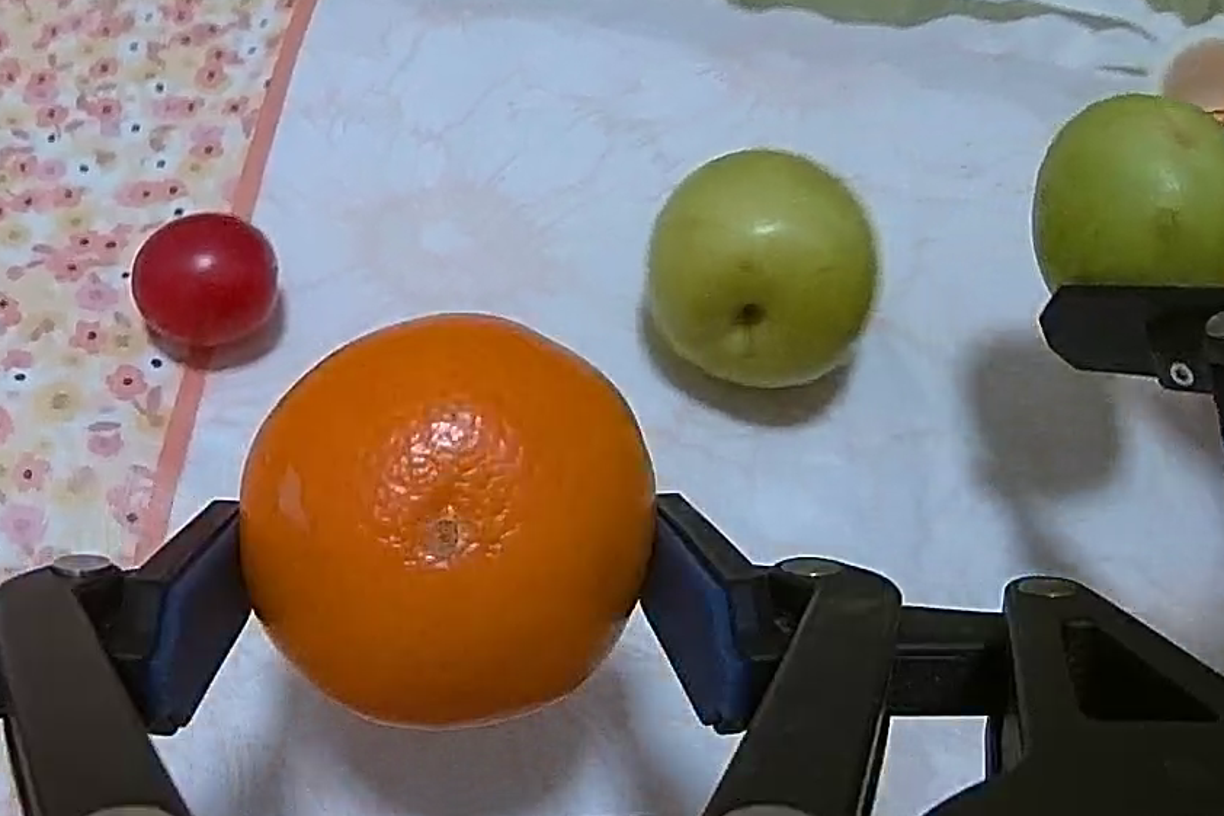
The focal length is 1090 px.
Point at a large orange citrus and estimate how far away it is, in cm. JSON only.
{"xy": [445, 499], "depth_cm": 12.6}
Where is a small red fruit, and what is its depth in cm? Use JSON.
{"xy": [211, 269], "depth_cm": 23.6}
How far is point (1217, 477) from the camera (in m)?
0.246
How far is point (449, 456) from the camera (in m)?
0.128
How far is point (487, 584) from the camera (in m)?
0.124
